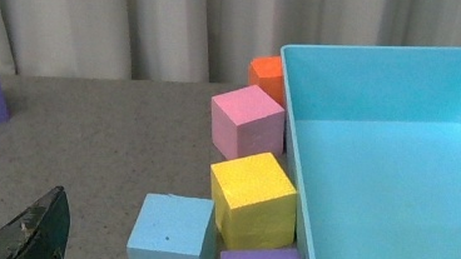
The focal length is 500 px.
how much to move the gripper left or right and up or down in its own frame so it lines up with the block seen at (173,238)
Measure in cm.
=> Move 4.6 centimeters to the left and 22.3 centimeters down.
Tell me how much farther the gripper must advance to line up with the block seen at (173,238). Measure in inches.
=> 7.8 inches.
